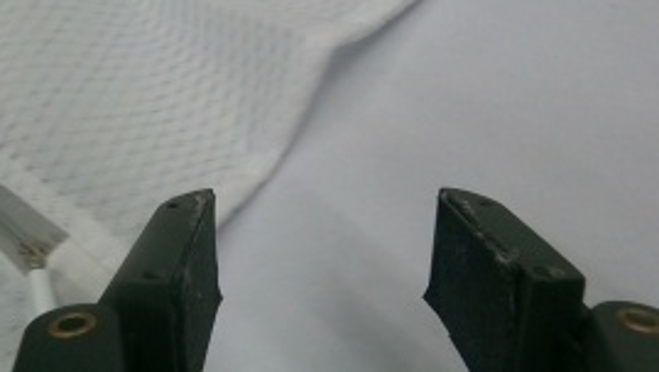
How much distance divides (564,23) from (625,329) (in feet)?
0.486

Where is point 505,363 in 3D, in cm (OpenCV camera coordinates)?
(2.6, 2.6, 7.9)

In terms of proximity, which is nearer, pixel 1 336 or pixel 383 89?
pixel 1 336

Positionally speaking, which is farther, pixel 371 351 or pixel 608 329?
pixel 371 351

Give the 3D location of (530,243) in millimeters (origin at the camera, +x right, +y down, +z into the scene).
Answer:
(31, 9, 84)

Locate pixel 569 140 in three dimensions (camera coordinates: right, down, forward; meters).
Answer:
(0.071, -0.013, 0.164)

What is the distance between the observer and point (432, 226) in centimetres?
15.3

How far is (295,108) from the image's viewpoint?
17.8 cm

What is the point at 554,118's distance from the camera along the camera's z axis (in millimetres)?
169

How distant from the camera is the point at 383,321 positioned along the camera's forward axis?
13.9 cm

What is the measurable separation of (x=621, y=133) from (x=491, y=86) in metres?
0.041

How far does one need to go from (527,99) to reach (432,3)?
56 millimetres

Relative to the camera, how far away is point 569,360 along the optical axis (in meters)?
0.075

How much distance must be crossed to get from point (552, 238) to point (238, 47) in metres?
0.124

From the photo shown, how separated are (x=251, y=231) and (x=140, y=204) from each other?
3.8 cm

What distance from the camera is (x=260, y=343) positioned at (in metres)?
0.139

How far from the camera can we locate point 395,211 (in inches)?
6.18

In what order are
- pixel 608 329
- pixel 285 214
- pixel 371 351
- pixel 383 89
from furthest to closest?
pixel 383 89
pixel 285 214
pixel 371 351
pixel 608 329

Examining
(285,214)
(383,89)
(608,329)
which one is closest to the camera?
(608,329)

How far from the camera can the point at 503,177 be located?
0.524 feet

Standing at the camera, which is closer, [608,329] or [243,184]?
[608,329]

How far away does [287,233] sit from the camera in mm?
156
